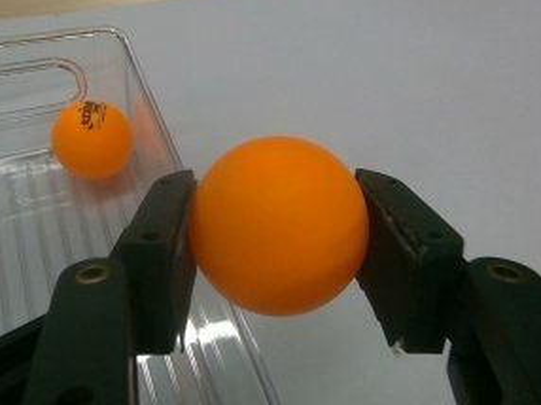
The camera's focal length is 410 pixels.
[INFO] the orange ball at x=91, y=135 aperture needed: 37 mm
